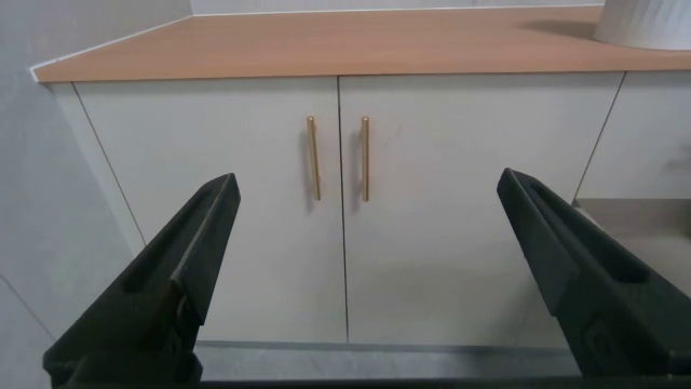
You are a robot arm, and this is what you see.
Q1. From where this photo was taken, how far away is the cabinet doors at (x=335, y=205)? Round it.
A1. 0.63 m.

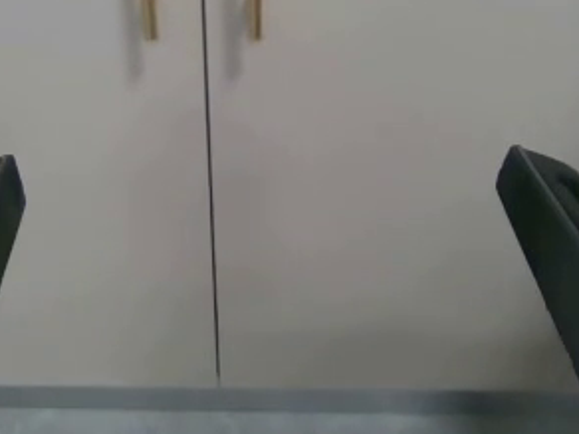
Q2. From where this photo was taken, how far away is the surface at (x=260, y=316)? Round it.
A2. 0.72 m.

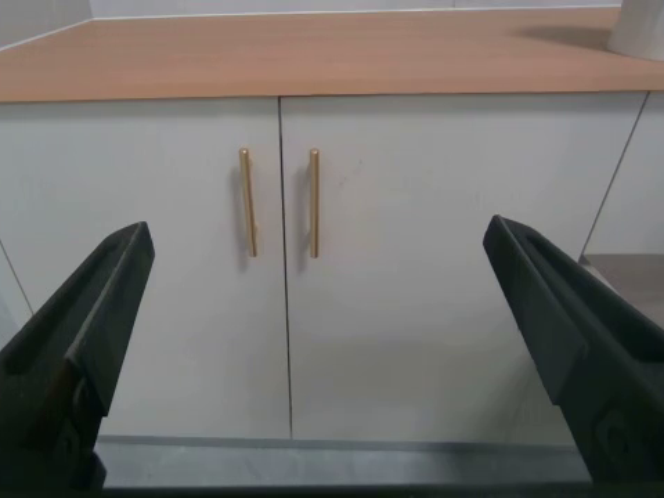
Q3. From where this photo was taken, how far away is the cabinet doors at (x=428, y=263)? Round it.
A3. 0.64 m.

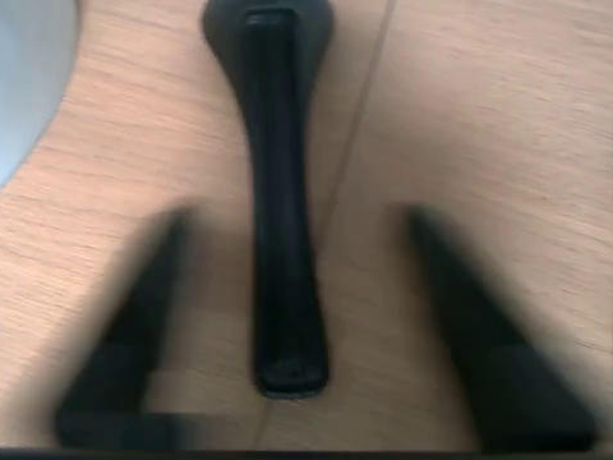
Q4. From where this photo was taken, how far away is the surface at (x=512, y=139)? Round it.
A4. 0.15 m.

